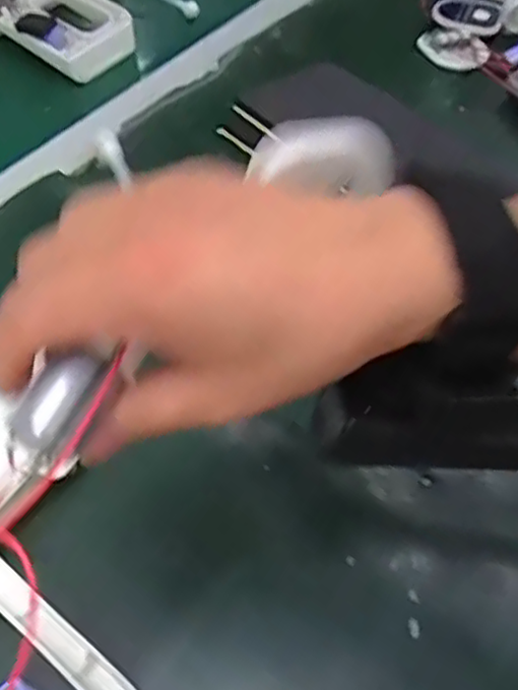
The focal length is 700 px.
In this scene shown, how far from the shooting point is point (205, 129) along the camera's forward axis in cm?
52.4

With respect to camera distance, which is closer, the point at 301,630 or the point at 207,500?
the point at 301,630

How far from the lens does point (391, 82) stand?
0.597 metres

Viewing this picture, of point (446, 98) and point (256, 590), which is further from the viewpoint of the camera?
point (446, 98)

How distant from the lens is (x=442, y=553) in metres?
0.328

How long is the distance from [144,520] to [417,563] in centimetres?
12.8

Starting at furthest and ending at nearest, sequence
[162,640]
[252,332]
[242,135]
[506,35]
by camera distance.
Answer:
[506,35] → [242,135] → [162,640] → [252,332]

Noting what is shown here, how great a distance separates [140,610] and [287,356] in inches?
7.03

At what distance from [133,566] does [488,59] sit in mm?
474

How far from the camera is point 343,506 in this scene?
339 mm

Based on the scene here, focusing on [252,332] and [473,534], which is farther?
[473,534]

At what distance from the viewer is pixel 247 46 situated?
0.583 m

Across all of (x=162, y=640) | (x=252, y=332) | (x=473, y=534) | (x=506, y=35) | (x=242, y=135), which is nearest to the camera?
(x=252, y=332)

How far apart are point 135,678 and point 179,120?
0.382m

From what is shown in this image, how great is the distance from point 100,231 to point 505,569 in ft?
0.796

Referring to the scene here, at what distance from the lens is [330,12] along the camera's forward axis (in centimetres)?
63.6

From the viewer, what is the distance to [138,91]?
547mm

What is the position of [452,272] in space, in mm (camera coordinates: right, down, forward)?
(51, -19, 189)

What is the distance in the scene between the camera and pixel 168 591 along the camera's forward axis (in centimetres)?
31.6

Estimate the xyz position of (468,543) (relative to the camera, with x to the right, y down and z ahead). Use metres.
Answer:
(0.097, 0.092, 0.331)

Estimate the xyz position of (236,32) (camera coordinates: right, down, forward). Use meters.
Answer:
(-0.021, -0.278, 0.620)

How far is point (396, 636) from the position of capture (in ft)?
1.004

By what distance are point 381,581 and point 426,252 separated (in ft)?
0.610
